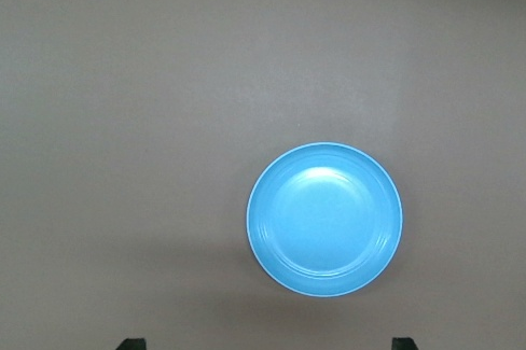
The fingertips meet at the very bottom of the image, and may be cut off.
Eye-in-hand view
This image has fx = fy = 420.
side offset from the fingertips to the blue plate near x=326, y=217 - right: 1.9 inches
